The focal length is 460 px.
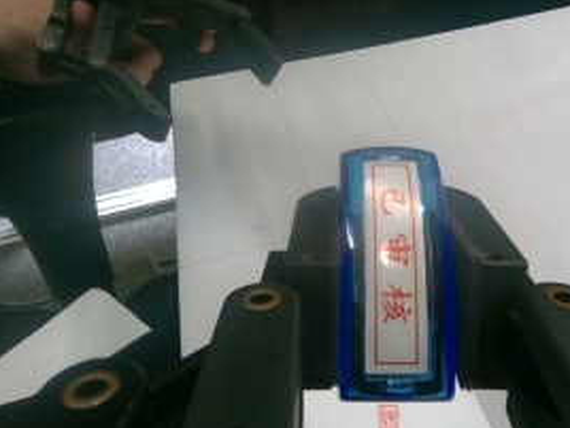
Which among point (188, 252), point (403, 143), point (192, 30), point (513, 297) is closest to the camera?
point (513, 297)

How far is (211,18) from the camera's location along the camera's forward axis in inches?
11.84

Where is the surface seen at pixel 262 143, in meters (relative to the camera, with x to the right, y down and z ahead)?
(-0.019, -0.064, 0.423)

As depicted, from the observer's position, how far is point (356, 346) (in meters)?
0.081

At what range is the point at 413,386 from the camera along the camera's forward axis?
0.262ft

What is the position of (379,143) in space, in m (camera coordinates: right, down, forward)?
(0.083, -0.061, 0.397)

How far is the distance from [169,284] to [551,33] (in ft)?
1.583

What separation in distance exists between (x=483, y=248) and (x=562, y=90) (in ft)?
1.399

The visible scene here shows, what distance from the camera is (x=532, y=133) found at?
378mm

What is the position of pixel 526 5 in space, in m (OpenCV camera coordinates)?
(0.616, -0.535, 1.097)

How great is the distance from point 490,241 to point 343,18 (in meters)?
1.206

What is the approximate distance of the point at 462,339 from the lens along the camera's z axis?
0.077m

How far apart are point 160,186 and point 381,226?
141.2 cm

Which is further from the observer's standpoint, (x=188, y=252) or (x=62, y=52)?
(x=188, y=252)

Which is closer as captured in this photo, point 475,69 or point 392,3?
point 475,69

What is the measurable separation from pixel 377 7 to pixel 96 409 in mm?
1234

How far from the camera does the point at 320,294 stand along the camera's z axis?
0.076m

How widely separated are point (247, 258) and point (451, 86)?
0.268 metres

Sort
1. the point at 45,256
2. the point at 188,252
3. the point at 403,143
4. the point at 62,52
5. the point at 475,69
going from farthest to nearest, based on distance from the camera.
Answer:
the point at 45,256
the point at 475,69
the point at 403,143
the point at 188,252
the point at 62,52

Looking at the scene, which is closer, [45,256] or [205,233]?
[205,233]

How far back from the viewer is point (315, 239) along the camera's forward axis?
0.083 meters

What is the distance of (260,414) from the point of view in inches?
2.01

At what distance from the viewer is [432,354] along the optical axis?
0.079m
